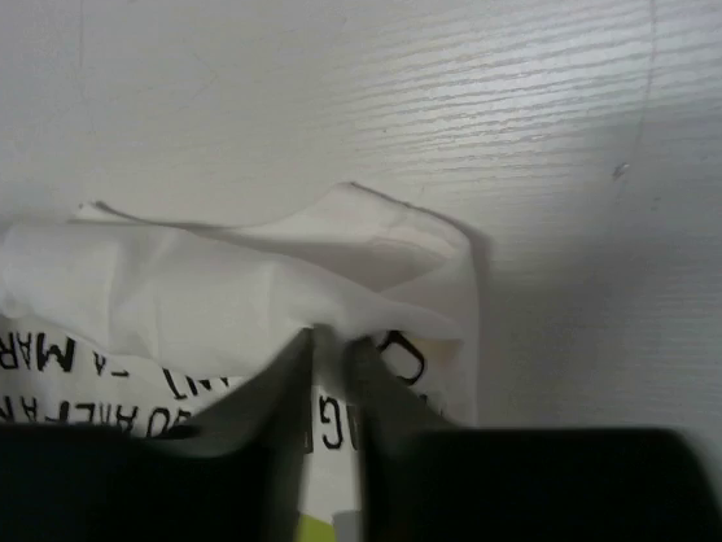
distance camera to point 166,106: 22.9 cm
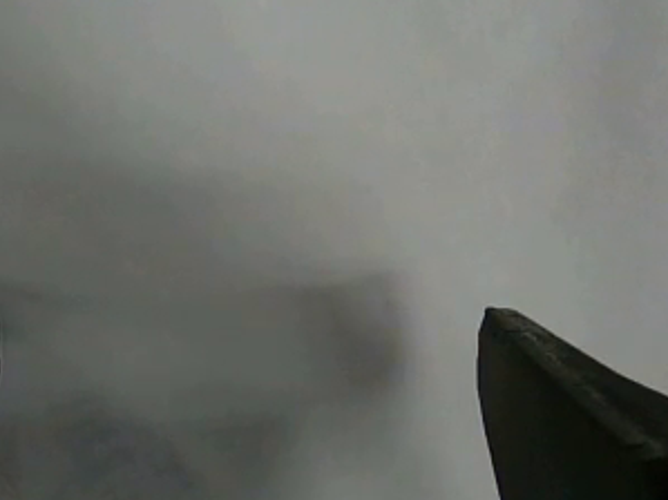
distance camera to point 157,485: 17.3 cm
